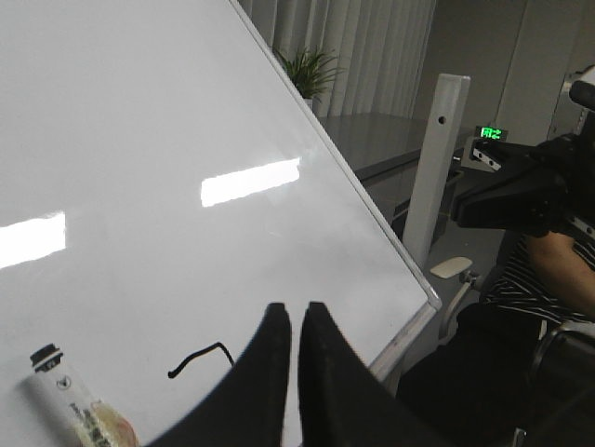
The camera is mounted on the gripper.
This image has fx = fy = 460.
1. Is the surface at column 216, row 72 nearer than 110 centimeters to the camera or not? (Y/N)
Y
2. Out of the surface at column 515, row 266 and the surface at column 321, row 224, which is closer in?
The surface at column 321, row 224
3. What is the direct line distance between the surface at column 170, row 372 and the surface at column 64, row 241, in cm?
11.4 centimeters
